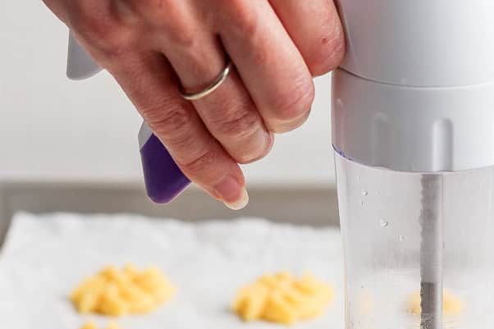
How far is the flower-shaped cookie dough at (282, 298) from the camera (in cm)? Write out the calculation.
Opposite edges: (236, 295), (330, 301)
Real size ≈ 3.9 cm
Size in the image = √((330 − 236)² + (301 − 295)²) = 94 px
Focal length ≈ 2130 px
Distance from the camera = focal length × real size ÷ size in the image = 2130 × 3.9 ÷ 94 = 88.4 cm
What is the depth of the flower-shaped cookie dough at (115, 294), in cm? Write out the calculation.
Opposite edges: (70, 294), (173, 289)
Real size ≈ 4.3 cm
Size in the image = √((173 − 70)² + (294 − 289)²) = 103 px
Distance from the camera = focal length × real size ÷ size in the image = 2130 × 4.3 ÷ 103 = 88.9 cm
